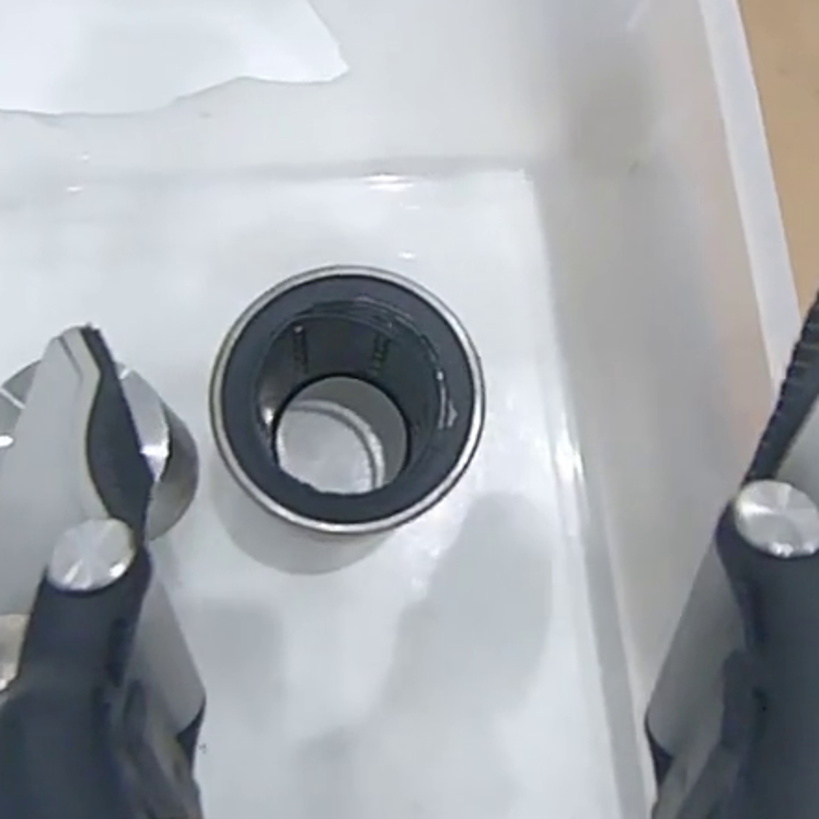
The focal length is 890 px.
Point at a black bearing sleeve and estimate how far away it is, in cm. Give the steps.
Position in the image: (435, 396)
Opposite edges: (210, 402), (483, 402)
Apparent span = 483 − 210 = 273 px
Real span ≈ 5.1 cm
Distance from the camera = focal length × real span / apparent span = 890 × 5.1 / 273 = 16.6 cm
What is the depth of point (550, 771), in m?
0.22
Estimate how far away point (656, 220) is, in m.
0.20
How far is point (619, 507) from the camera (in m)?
0.23
